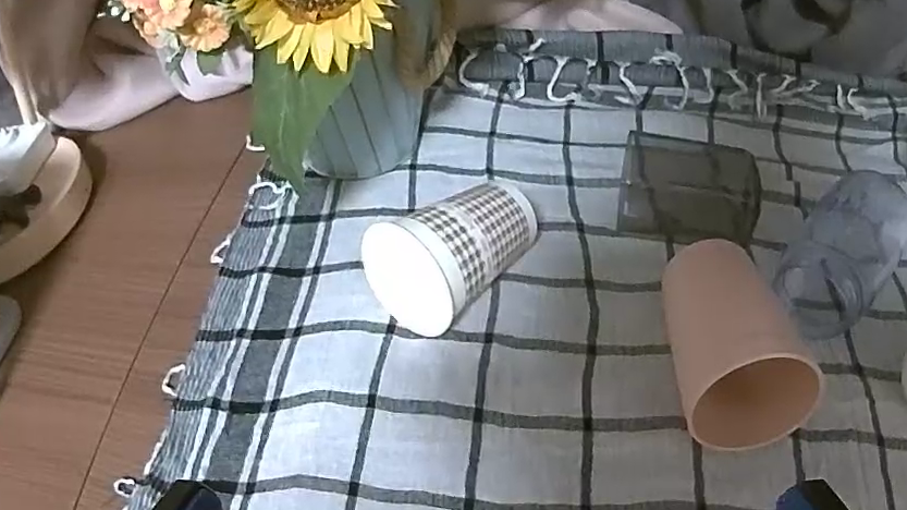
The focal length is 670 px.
Prompt: Imagine sliding the checked-pattern cup at (x=453, y=254) to where the sunflower vase at (x=360, y=123) is: how far left/right, up/down and forward/back does it go, by the camera's axes? Give it in metres. Use signs: + is left and up and forward.
Response: (+0.074, +0.101, +0.092)

Prompt: In image coordinates, is the checked-pattern cup at (x=453, y=254) located right or left of the pink cup at (x=736, y=352)?
Response: left

Prompt: Taking the sunflower vase as the reference, is the pink cup at (x=736, y=352) closer or farther from the camera's point of view?
Response: closer

Prompt: For the sunflower vase to reach the pink cup at (x=736, y=352), which vertical direction in the image does it need to move?
Response: down

Prompt: Given a 0.04 m finger opening, is the checked-pattern cup at (x=453, y=254) too wide? Return a boolean.
Response: True

